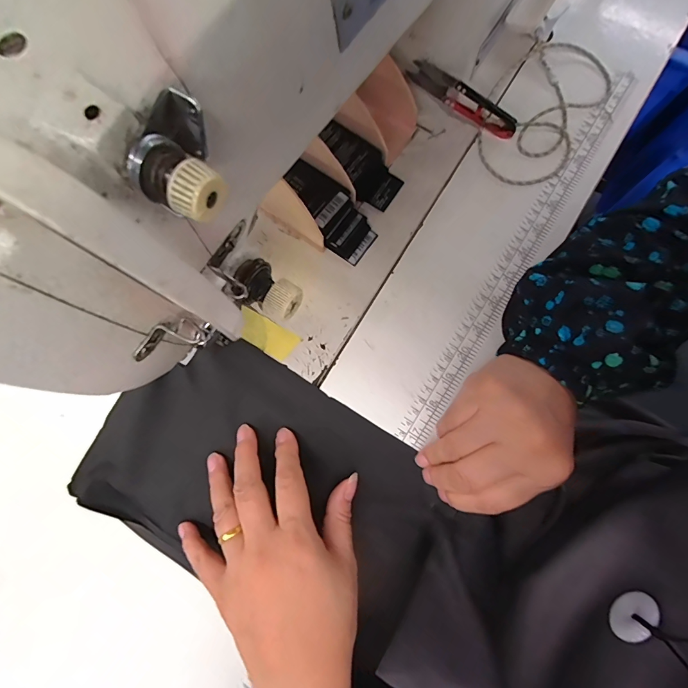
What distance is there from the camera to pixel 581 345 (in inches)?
9.39

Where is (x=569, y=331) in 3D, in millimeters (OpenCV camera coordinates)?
(149, -8, 246)

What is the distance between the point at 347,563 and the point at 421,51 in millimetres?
374

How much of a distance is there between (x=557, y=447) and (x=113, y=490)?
1.027 feet

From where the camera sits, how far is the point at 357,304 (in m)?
0.313

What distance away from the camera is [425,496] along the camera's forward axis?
28.0cm

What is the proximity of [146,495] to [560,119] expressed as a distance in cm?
46.6

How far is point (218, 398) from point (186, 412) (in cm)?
2.8

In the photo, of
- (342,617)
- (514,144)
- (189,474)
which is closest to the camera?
(342,617)

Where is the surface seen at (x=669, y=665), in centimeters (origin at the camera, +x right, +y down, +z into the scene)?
(18.4, 18.2, 21.0)

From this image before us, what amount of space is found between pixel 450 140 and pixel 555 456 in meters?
0.278

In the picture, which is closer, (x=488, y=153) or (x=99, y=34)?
(x=99, y=34)

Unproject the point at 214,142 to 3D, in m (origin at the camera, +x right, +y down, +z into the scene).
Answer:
(-0.043, -0.067, 0.123)

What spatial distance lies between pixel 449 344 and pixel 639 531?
18.3cm

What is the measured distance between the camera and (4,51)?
3.77 inches

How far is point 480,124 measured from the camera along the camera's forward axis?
1.078 feet

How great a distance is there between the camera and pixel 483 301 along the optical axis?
1.014ft

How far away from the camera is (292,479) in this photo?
253mm

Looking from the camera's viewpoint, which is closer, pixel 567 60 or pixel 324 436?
pixel 324 436

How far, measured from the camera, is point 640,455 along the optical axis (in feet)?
1.277

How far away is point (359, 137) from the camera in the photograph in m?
0.312

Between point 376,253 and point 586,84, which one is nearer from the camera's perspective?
point 376,253

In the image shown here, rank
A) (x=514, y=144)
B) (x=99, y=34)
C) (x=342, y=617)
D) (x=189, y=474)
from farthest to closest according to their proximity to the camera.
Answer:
(x=514, y=144) > (x=189, y=474) > (x=342, y=617) > (x=99, y=34)
